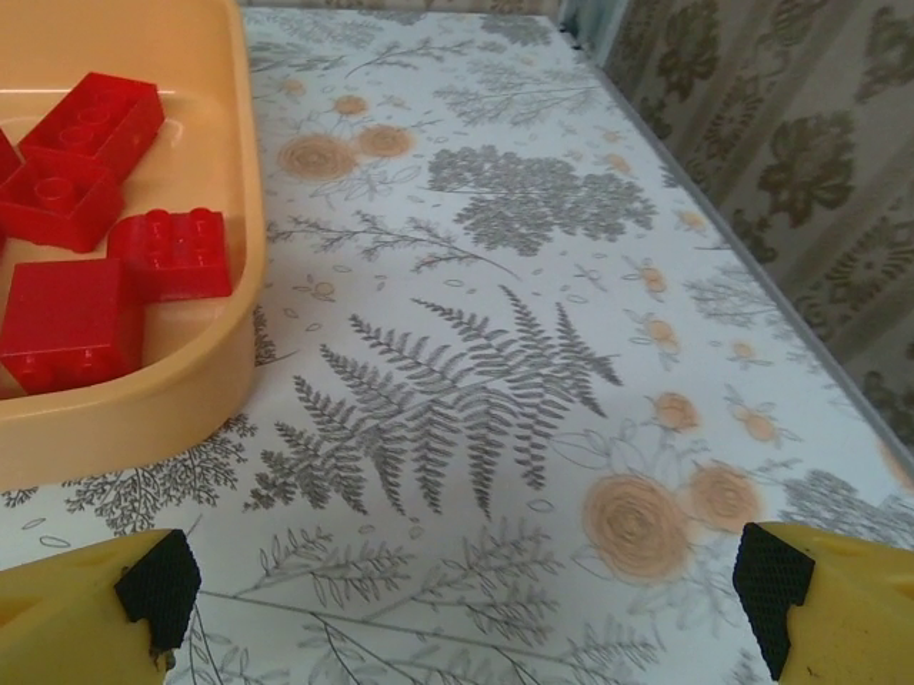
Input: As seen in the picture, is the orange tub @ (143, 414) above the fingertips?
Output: Yes.
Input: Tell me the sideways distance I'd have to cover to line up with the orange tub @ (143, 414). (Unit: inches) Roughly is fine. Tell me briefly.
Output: 3in left.
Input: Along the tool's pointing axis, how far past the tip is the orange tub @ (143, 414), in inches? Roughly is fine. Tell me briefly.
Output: I'd say 2in.
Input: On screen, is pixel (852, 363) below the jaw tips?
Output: No.
